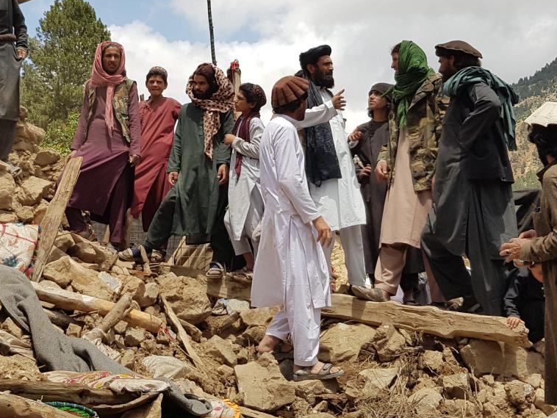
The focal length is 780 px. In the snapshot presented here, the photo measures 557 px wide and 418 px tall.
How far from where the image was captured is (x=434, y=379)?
5.20m

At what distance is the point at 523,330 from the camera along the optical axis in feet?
16.4

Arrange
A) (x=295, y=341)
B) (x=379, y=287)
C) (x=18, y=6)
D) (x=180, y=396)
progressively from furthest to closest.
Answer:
(x=18, y=6), (x=379, y=287), (x=295, y=341), (x=180, y=396)

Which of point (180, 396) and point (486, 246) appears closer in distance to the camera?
point (180, 396)

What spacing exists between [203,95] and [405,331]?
8.61 feet

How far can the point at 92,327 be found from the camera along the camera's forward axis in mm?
5144

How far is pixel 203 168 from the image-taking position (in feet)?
21.6

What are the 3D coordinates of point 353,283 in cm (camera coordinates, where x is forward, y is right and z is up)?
(587, 56, -56)

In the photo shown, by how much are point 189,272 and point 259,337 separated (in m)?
1.12

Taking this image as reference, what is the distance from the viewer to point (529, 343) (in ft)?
16.9

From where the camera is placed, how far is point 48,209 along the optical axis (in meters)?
6.25

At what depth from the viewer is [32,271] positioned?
545 cm

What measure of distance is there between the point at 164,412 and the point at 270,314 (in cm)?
221

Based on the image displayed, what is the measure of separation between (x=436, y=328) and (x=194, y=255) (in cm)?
276

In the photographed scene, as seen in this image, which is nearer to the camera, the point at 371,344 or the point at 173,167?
the point at 371,344

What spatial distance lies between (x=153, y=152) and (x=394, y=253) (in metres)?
2.55

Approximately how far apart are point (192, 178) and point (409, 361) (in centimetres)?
238

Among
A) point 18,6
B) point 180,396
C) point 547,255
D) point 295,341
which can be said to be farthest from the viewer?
point 18,6

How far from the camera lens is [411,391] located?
16.8 feet

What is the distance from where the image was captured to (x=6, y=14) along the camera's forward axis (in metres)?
6.92

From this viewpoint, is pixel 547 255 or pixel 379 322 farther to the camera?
pixel 379 322

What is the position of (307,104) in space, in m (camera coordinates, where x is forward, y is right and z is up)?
(5.63, 0.21, 0.76)

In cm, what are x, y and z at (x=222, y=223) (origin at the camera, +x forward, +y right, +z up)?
(652, -47, -12)
